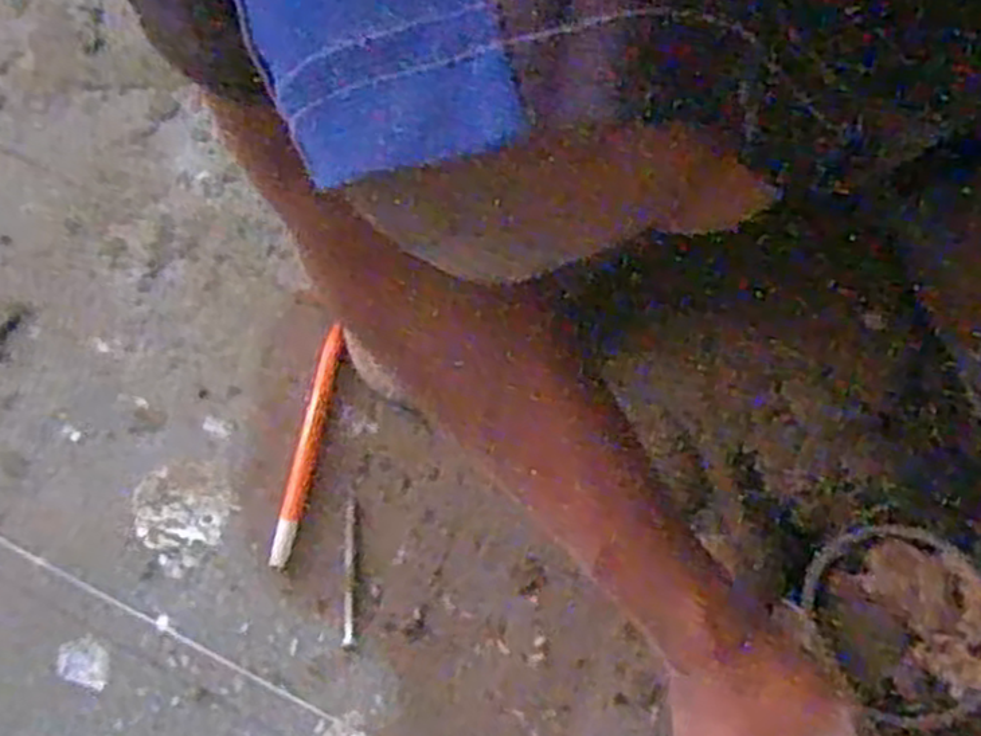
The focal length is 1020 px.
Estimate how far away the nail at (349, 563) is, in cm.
50.1
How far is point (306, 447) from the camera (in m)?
0.521
